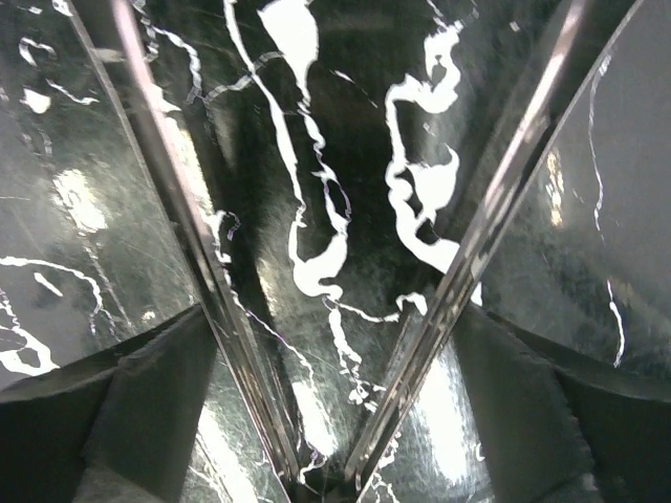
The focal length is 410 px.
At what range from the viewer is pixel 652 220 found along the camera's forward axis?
137 millimetres

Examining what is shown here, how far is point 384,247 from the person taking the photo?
14.2cm

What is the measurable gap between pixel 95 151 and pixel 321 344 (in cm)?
10.2

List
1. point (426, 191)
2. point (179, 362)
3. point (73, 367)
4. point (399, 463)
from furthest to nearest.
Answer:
point (399, 463) → point (426, 191) → point (179, 362) → point (73, 367)

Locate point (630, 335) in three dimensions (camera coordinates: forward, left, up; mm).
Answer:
(156, -112, -31)

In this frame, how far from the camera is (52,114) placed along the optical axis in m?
0.124

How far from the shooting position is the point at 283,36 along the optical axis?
4.51 inches

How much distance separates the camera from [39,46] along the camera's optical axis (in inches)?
4.57

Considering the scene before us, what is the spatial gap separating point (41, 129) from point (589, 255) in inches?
7.27

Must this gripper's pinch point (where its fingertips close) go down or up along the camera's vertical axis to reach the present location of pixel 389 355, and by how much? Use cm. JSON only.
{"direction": "down", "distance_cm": 2.0}

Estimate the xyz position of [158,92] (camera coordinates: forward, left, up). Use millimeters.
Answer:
(121, 54, 49)

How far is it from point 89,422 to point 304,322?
8.8cm

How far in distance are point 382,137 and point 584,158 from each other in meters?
0.064

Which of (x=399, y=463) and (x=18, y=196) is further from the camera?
(x=399, y=463)

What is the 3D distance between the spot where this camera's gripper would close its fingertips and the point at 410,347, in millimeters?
35

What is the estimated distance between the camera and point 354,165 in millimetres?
130

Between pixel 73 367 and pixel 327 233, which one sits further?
pixel 327 233

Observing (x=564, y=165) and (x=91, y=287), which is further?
(x=91, y=287)

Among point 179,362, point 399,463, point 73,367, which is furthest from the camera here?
point 399,463

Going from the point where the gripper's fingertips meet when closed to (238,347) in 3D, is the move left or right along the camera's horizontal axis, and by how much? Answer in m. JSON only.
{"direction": "left", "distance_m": 0.038}

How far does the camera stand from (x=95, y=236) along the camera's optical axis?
0.141m

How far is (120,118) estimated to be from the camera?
0.124 meters

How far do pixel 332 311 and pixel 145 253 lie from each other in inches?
2.75

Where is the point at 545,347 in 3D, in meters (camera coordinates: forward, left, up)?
(0.096, -0.049, -0.022)

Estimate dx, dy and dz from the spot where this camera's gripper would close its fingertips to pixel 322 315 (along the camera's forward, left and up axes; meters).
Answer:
(0.004, 0.005, -0.003)

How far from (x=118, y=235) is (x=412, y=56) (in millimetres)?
111

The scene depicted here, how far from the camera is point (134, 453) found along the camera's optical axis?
8.8cm
